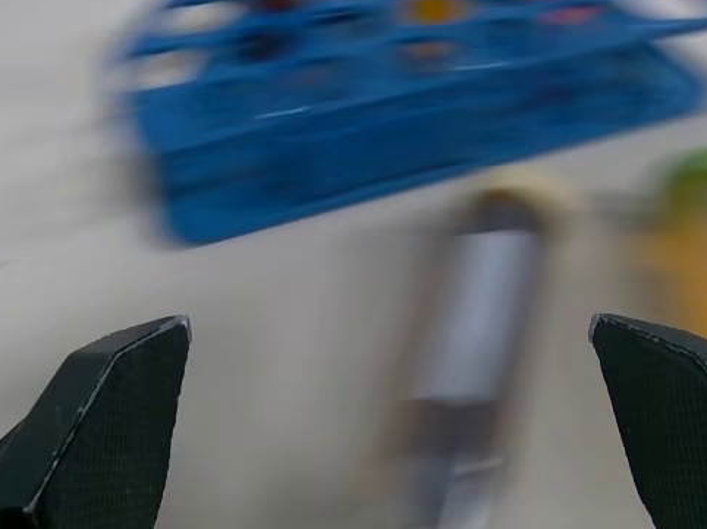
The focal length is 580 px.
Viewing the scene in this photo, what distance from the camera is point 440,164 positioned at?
229mm

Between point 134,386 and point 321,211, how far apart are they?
0.151 metres

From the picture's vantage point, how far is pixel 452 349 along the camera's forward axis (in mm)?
159

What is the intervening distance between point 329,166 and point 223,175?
0.039m

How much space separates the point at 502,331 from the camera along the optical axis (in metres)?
0.158

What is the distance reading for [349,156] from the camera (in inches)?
8.49

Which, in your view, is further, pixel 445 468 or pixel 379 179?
pixel 379 179

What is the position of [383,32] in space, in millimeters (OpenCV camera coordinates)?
(11, -90, 227)

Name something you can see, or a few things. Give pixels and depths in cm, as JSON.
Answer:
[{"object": "maroon tube", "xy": [468, 336], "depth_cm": 15.9}]

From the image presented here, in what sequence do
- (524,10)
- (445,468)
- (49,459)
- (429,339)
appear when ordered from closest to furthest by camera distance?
(49,459), (445,468), (429,339), (524,10)

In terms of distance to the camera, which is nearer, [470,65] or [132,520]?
[132,520]

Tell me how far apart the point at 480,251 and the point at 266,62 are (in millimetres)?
111

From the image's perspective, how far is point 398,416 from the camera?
0.548ft

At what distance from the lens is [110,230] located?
0.221 m

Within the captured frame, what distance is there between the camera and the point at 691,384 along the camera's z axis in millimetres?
74

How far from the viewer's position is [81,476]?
6.2 centimetres

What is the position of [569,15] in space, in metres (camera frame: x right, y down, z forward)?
(0.086, -0.099, 0.234)

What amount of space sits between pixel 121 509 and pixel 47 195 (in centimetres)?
19.9
